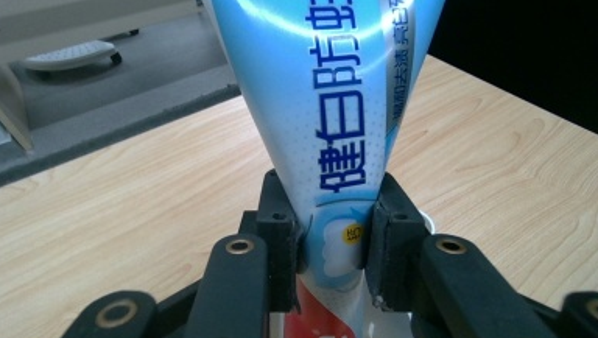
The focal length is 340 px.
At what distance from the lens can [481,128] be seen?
0.369 meters

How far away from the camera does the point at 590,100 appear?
3.584ft

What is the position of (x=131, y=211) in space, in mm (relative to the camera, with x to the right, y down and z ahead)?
(-149, 37, 296)

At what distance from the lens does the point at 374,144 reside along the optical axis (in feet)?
0.251

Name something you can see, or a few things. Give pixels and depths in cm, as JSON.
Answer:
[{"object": "toothpaste tube", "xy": [327, 105], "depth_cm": 7.1}]

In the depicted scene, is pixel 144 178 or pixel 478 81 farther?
pixel 478 81

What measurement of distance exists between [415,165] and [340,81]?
281mm

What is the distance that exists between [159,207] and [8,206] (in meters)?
0.142

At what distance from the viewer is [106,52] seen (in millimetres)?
1658

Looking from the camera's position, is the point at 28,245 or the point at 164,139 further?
the point at 164,139

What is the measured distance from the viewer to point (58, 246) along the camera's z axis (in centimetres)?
27.0

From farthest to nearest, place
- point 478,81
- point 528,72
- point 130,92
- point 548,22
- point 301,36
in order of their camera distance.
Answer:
point 130,92 → point 528,72 → point 548,22 → point 478,81 → point 301,36

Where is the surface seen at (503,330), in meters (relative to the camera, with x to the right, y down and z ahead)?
(0.030, 0.023, 0.049)

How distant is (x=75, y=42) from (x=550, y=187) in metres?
1.423

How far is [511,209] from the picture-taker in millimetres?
291

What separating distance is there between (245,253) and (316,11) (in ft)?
0.163

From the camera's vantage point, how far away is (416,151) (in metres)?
0.345

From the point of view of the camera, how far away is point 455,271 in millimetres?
62
